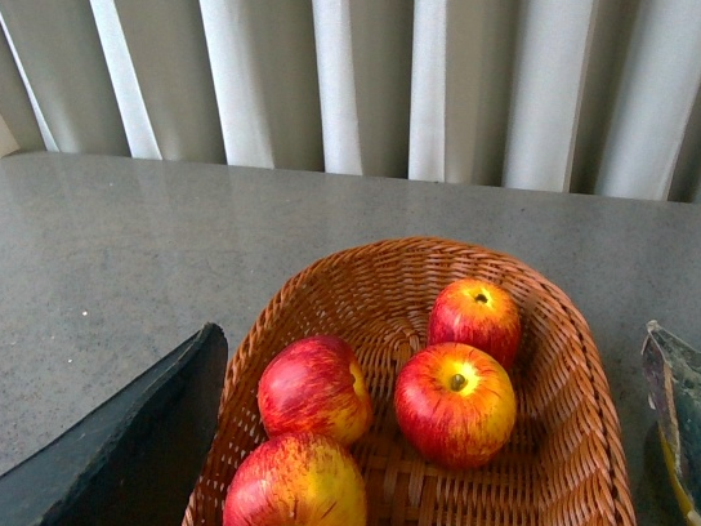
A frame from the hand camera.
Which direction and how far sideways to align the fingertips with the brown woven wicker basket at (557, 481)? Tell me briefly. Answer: 3.7 inches right, approximately.
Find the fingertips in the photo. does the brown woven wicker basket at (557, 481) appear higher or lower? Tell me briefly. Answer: The brown woven wicker basket at (557, 481) is lower in the photo.
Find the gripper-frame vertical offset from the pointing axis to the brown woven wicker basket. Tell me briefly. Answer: I'd say 8.3 inches down.
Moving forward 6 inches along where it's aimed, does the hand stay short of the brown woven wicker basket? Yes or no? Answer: no
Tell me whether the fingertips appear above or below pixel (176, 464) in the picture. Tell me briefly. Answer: The fingertips appear above pixel (176, 464) in the picture.
